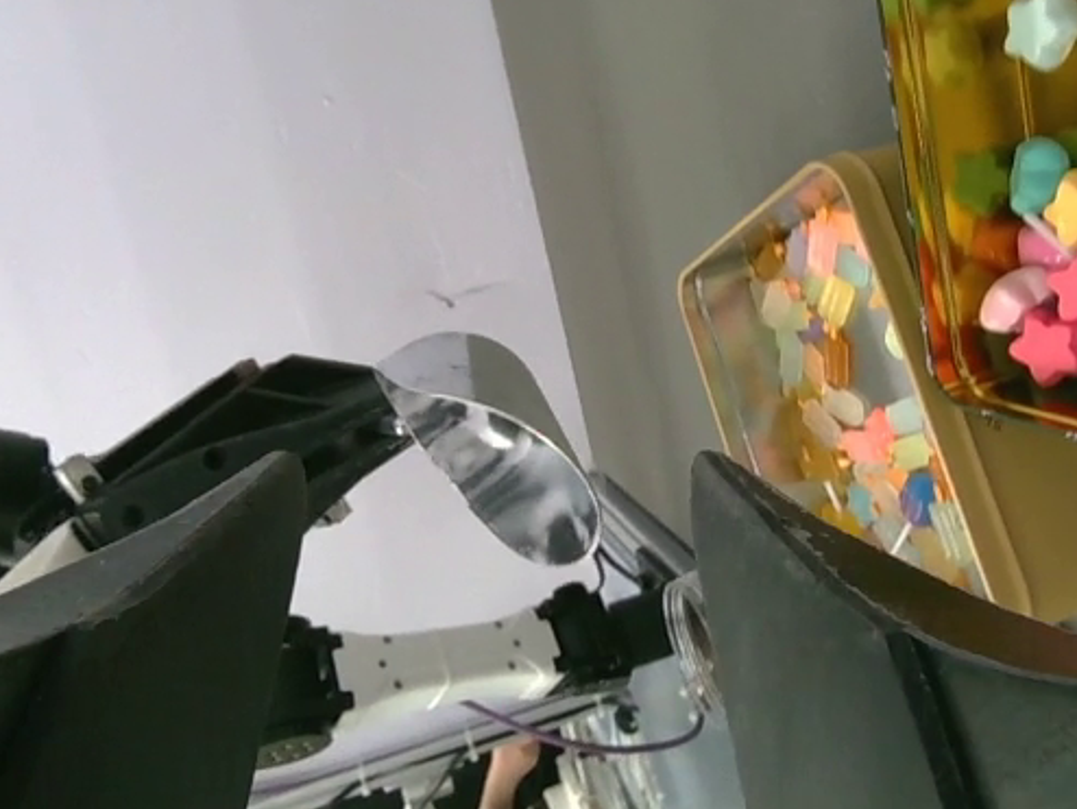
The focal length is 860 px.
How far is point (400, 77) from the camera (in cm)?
97.2
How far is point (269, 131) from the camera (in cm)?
95.3
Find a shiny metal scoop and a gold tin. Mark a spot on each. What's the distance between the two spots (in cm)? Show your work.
Shiny metal scoop: at (463, 391), depth ≈ 26.7 cm
Gold tin: at (1054, 561), depth ≈ 28.3 cm
Difference in the image plane ≈ 20.5 cm
Depth difference = 28.3 − 26.7 = 1.6 cm
Distance = √(difference in the image plane² + depth difference²) = √(20.5² + 1.6²) = 20.6 cm
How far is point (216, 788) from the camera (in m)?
0.102
